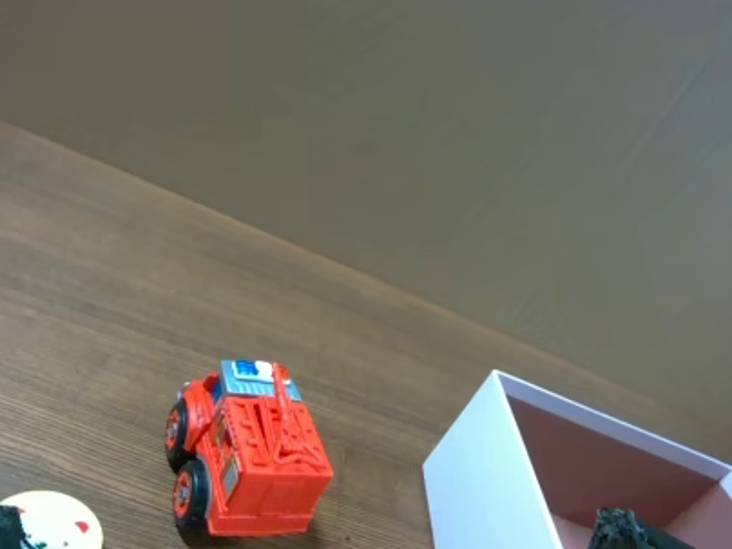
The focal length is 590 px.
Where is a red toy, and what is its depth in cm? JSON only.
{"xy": [245, 450], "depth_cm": 25.7}
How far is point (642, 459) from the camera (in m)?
0.393
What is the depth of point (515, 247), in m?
0.611
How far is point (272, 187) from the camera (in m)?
0.600
